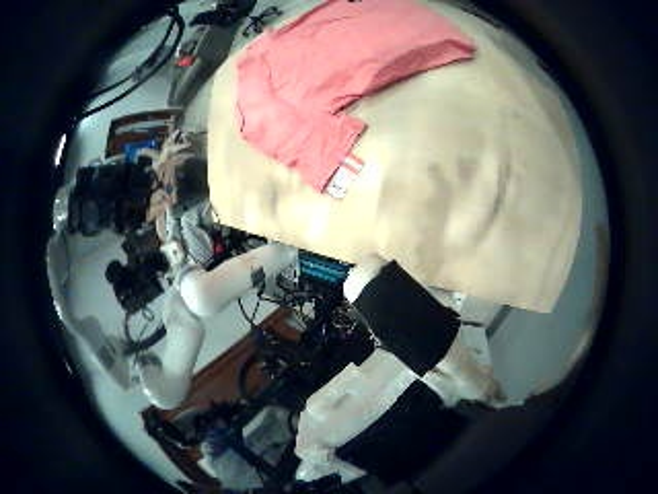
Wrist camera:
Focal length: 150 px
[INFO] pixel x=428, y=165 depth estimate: 20 cm.
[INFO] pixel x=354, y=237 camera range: 32 cm.
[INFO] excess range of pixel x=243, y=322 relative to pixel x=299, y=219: 102 cm.
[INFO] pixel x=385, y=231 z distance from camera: 28 cm.
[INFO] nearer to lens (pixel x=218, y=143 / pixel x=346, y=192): Pixel x=346, y=192.
